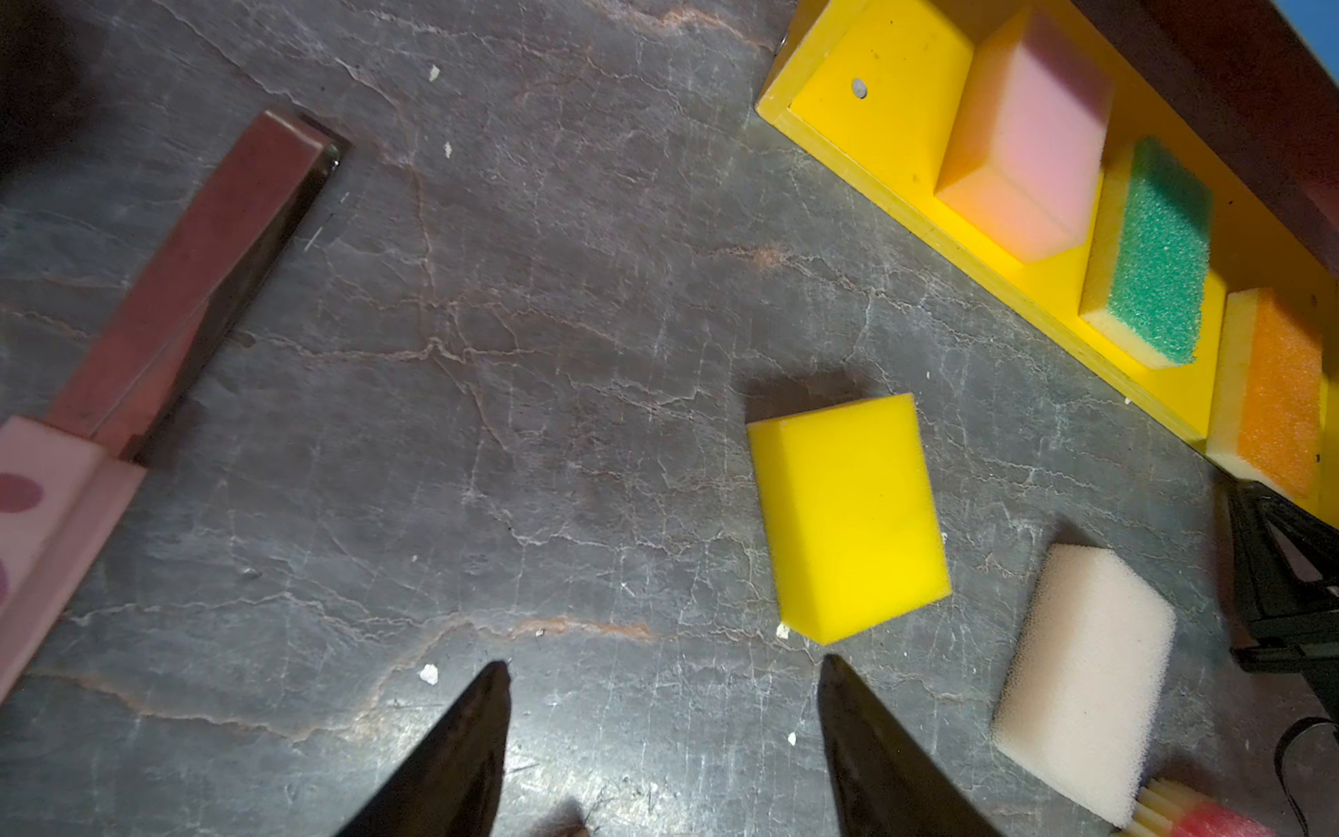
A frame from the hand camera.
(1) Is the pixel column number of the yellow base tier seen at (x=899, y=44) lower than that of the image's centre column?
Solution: no
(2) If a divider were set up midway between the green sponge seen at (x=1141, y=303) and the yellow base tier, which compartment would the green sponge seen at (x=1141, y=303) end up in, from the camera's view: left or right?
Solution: right
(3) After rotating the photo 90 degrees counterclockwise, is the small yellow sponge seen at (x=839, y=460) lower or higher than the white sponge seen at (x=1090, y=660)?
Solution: lower
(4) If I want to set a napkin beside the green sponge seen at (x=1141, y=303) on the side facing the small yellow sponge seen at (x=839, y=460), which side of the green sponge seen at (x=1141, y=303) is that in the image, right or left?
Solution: left
